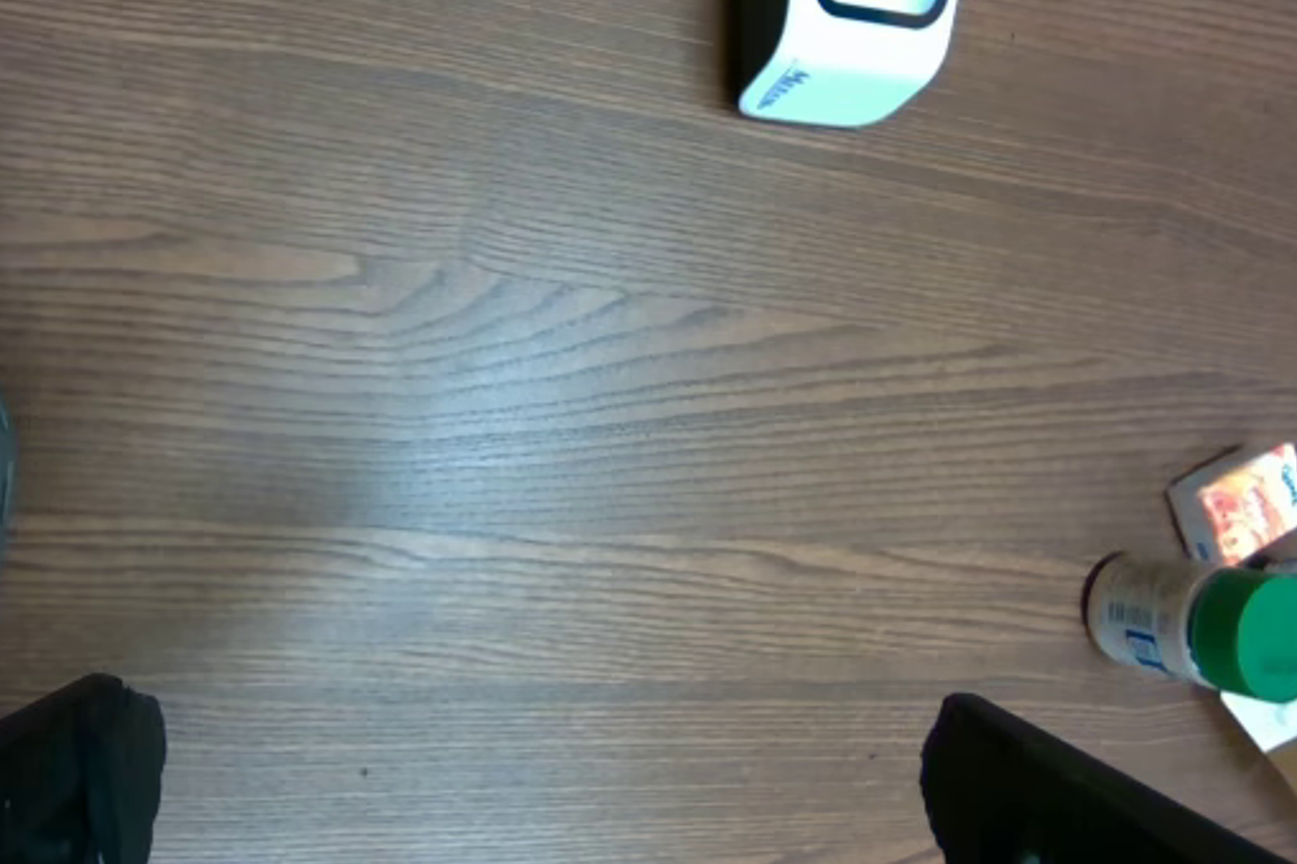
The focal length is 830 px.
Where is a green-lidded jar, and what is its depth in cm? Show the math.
Position in the image: (1224, 625)
Opposite edges: (1196, 681), (1215, 568)
Apparent size = √((1215 − 1196)² + (681 − 568)²) = 115 px
Actual size ≈ 6.0 cm
Distance = focal length × actual size / apparent size = 830 × 6.0 / 115 = 43.3 cm
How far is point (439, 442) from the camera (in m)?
0.39
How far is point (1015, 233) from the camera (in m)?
0.48
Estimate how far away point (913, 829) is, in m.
0.46
